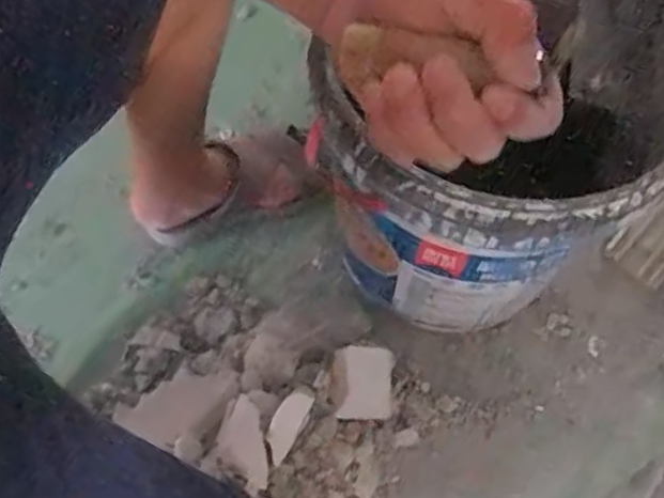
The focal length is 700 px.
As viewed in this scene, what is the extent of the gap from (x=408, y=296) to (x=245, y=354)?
19.0cm

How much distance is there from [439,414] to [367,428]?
9.0cm

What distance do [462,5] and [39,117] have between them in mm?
303

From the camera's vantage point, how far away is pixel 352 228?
0.677 metres

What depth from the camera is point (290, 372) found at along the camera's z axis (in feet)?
2.416

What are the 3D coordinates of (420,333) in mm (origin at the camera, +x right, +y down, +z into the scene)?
(104, 100, 816)

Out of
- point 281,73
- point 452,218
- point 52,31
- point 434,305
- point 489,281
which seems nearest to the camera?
point 52,31

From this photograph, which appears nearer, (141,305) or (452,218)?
(452,218)

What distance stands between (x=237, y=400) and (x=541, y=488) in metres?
0.339

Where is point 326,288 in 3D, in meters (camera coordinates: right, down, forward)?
(-0.006, 0.047, 0.837)

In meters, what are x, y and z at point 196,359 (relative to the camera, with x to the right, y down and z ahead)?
(-0.149, 0.121, 0.763)

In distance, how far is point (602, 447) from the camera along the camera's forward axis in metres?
0.758

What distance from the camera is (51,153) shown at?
0.482 meters

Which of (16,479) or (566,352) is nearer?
(16,479)

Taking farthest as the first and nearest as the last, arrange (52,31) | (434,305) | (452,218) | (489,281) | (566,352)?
(566,352) → (434,305) → (489,281) → (452,218) → (52,31)

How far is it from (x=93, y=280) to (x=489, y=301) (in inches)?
18.14

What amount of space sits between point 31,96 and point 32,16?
2.08 inches

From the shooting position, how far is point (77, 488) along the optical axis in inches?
18.87

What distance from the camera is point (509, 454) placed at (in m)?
0.766

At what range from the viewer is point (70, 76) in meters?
0.464

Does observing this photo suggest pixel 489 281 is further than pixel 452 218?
Yes

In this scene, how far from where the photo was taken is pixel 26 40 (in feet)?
1.483

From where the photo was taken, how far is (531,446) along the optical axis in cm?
76.7
